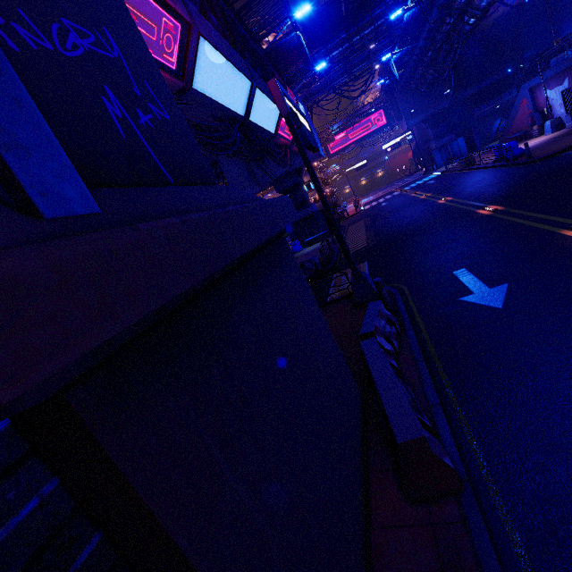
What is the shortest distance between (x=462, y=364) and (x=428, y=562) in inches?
132

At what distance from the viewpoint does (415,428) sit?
3240mm

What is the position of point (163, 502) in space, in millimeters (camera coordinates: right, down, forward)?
(-593, 1046, 1381)

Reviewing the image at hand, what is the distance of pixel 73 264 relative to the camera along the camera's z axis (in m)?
1.12

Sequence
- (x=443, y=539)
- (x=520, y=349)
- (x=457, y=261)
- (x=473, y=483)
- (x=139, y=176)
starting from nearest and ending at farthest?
(x=139, y=176) < (x=443, y=539) < (x=473, y=483) < (x=520, y=349) < (x=457, y=261)

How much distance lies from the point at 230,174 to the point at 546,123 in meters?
28.5

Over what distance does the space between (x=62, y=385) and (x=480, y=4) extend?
30687 mm

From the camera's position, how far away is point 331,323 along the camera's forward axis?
30.3 feet

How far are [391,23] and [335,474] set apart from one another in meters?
39.9

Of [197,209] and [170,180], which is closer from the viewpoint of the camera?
[197,209]

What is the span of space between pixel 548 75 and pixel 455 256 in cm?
2479

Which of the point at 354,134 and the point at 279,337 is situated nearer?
the point at 279,337

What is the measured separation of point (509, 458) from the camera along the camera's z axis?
353 centimetres

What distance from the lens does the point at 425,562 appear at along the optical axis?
2.85 metres

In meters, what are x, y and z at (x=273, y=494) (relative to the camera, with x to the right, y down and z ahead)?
(-0.10, 1.54, 2.11)

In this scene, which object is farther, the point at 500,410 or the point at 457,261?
the point at 457,261

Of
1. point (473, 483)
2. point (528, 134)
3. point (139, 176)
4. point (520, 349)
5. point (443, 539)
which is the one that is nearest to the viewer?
point (139, 176)

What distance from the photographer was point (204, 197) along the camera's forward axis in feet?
10.4

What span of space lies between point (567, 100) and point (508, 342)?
27.9 meters

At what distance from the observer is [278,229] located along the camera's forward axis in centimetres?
360

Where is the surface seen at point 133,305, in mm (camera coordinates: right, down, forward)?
(-694, 87, 1302)

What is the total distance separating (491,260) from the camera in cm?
853

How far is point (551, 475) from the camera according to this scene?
3.19 meters
